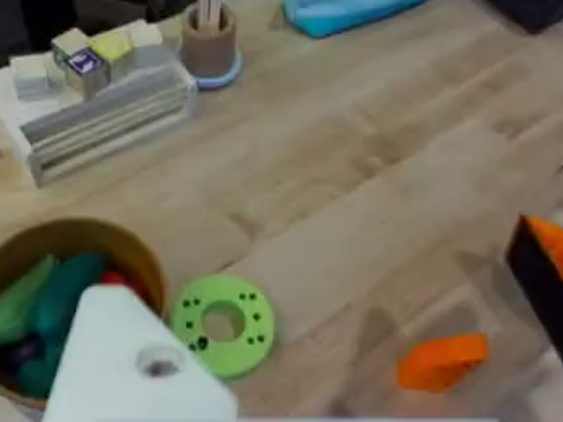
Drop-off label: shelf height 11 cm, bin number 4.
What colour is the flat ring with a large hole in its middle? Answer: The ring is light green.
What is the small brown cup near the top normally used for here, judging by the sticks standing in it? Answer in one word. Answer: Holding
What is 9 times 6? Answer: 54
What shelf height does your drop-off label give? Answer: 11 cm
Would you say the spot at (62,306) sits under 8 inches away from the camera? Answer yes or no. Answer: No.
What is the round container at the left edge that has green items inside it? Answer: It is a bowl holding several colourful items.
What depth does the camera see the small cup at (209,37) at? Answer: 23.9 inches.
